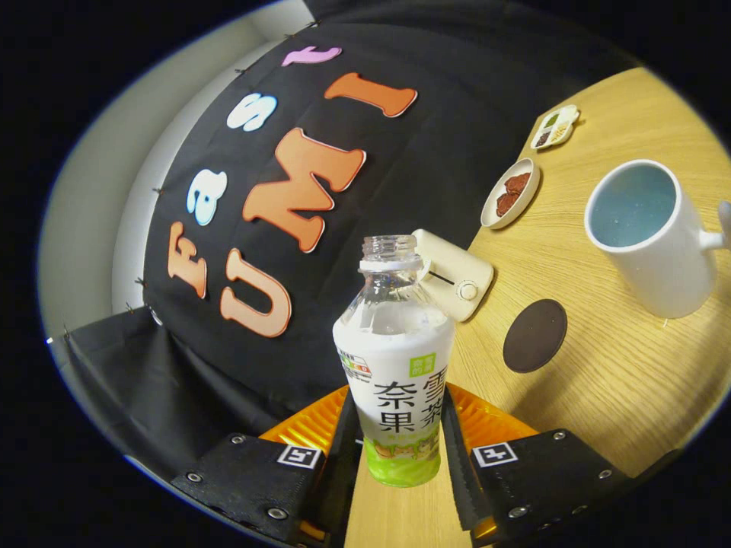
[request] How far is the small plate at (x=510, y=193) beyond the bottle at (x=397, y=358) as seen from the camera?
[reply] 356 millimetres
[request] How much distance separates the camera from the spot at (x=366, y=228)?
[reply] 666 millimetres
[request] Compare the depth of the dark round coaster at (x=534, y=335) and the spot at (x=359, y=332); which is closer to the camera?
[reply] the spot at (x=359, y=332)
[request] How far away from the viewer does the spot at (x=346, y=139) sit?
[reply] 631 millimetres
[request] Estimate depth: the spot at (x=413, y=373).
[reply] 94 millimetres
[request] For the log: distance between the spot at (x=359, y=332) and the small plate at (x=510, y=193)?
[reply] 520 millimetres
